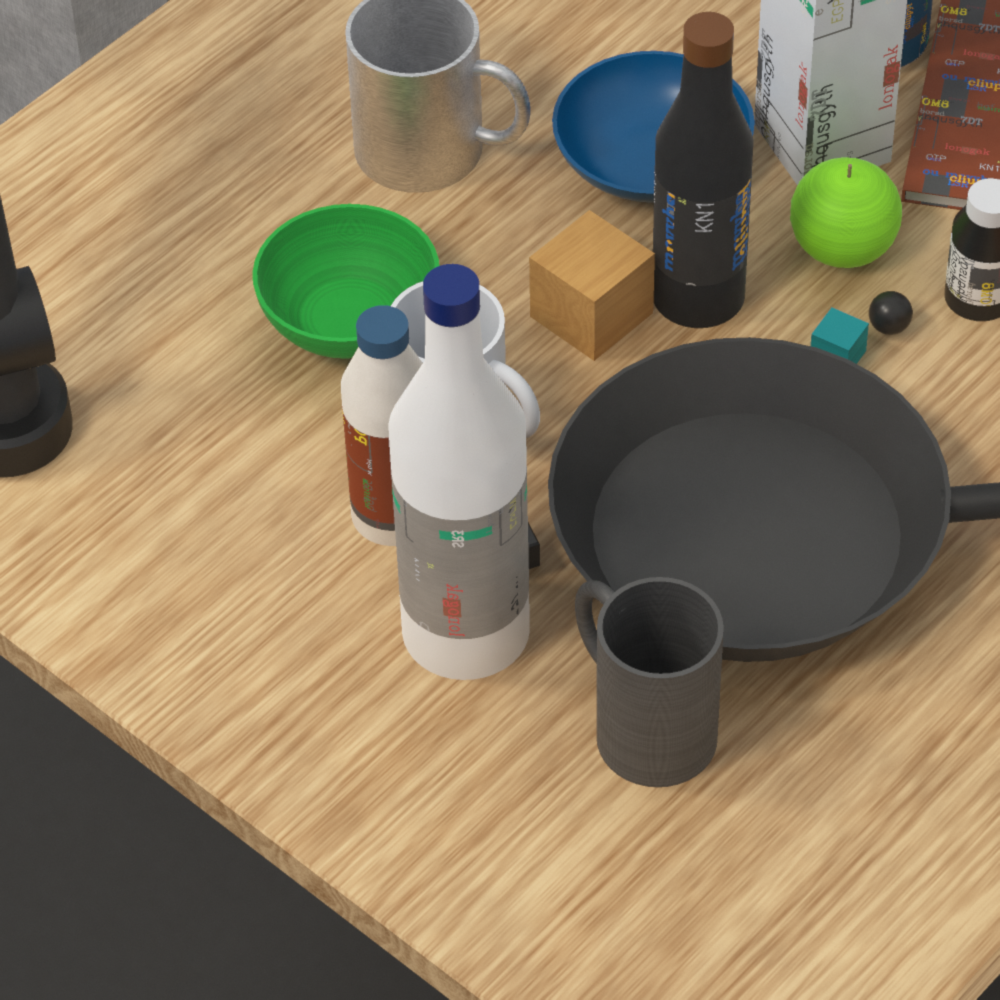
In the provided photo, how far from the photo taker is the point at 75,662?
203.5 centimetres

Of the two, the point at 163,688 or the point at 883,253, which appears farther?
the point at 883,253

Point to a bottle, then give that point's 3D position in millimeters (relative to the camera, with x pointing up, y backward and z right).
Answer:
(702, 185), at (191, -2092, 123)

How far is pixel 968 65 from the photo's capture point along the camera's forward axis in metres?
2.322

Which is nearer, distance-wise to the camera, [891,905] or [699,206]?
[891,905]

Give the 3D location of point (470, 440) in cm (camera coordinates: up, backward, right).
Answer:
(3.2, -186.7, -1.6)

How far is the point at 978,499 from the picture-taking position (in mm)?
2041

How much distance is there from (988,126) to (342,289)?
0.446 metres

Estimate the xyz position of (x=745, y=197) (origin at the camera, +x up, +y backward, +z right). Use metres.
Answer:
(0.186, -2.120, 0.151)

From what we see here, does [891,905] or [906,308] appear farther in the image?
[906,308]

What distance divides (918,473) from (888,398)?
0.174 feet

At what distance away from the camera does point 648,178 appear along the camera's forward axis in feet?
7.452

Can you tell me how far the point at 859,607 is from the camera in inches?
80.50

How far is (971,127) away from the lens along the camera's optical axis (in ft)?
7.497

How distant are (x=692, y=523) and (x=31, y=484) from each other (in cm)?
40.8

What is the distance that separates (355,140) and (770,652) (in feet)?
1.640

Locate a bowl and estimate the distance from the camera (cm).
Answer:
(337, 272), 221.8 cm

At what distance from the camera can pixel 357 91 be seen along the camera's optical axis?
2.229 meters

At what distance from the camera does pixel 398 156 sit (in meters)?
2.249
